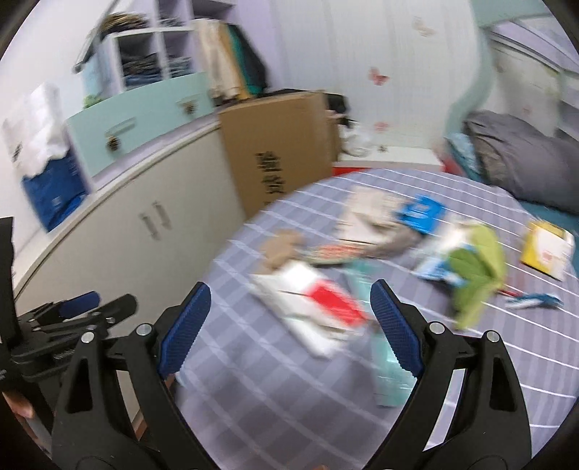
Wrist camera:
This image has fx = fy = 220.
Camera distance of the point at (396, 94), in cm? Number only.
116.5

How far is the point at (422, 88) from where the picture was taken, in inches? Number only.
42.0

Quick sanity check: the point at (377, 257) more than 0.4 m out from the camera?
nope

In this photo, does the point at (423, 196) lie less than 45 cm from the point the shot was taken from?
yep

